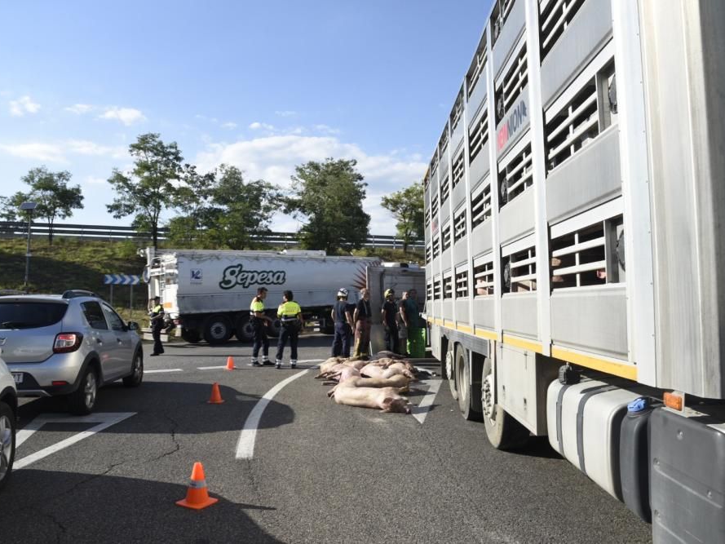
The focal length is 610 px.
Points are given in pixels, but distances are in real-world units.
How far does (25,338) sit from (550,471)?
619 cm

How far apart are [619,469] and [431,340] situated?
811 centimetres

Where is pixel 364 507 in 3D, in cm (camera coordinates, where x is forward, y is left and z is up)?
(442, -2, -171)

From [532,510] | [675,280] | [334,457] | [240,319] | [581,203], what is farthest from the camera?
[240,319]

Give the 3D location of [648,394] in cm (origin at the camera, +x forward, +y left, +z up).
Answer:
(326, -154, -66)

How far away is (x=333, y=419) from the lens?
7.62 m

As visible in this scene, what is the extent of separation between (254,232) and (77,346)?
30843 millimetres

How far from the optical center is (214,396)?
8.70 meters

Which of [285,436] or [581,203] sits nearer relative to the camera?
[581,203]

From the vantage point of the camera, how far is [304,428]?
7.08 metres

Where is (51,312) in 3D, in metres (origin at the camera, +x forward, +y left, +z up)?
(7.77, 3.93, -0.52)

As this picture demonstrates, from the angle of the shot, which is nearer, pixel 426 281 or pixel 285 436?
pixel 285 436

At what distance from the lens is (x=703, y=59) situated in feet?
7.90

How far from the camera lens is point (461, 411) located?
307 inches

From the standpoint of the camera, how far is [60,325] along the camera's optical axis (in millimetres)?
7676

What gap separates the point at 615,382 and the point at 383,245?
43.5 metres

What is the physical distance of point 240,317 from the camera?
21864mm

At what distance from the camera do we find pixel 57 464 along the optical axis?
5547mm

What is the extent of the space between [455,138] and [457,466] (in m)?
4.14

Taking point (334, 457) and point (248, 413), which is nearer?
point (334, 457)

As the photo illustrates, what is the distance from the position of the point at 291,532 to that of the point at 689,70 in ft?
11.2

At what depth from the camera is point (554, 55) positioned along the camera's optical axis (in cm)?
390

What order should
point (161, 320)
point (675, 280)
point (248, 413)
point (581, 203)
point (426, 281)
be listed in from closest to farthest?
1. point (675, 280)
2. point (581, 203)
3. point (248, 413)
4. point (426, 281)
5. point (161, 320)
